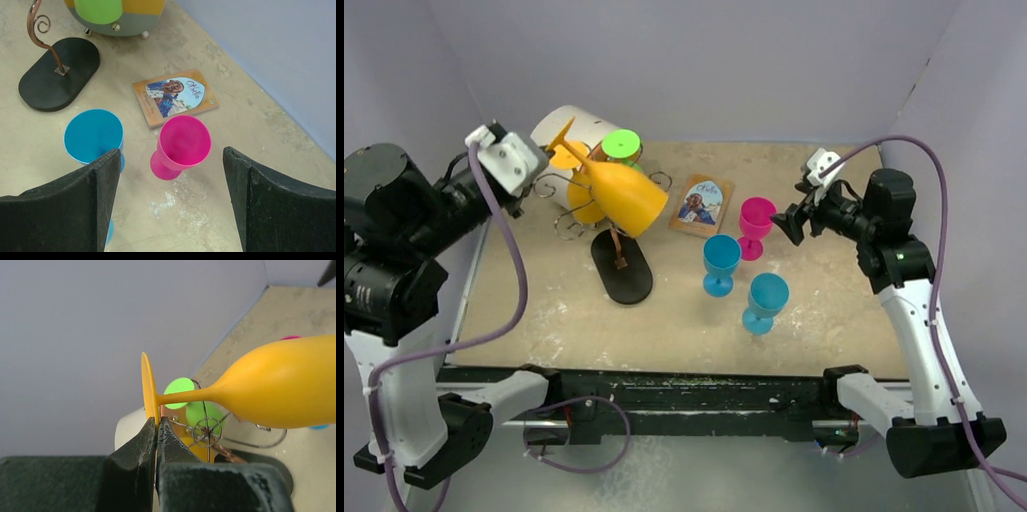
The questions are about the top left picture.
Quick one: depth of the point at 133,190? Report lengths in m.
0.432 metres

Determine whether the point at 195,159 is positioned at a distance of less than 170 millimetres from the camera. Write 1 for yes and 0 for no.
0

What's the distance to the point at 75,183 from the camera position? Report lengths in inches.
3.3 inches

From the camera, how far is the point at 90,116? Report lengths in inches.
12.4 inches

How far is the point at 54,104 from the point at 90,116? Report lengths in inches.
7.6 inches

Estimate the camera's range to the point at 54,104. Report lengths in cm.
45.1 centimetres

